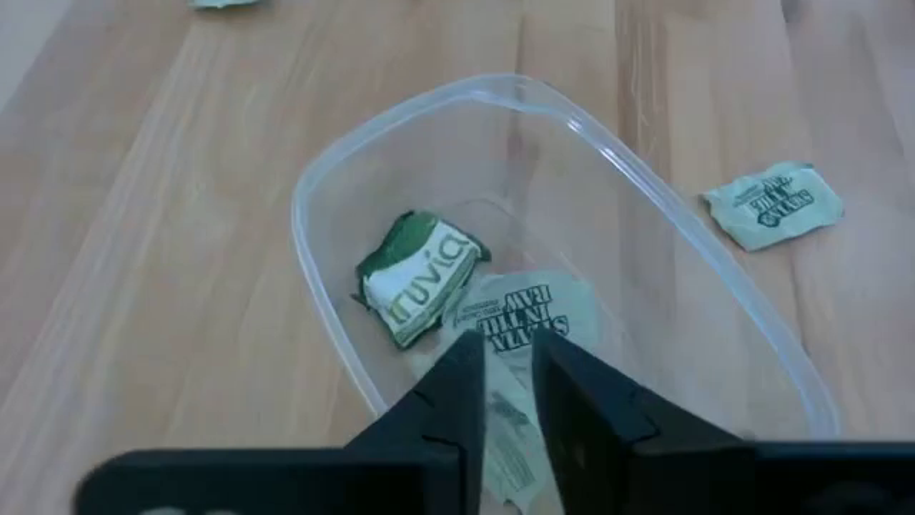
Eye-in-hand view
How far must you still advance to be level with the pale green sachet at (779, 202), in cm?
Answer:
8.9 cm
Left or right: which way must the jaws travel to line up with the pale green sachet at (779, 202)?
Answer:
Right
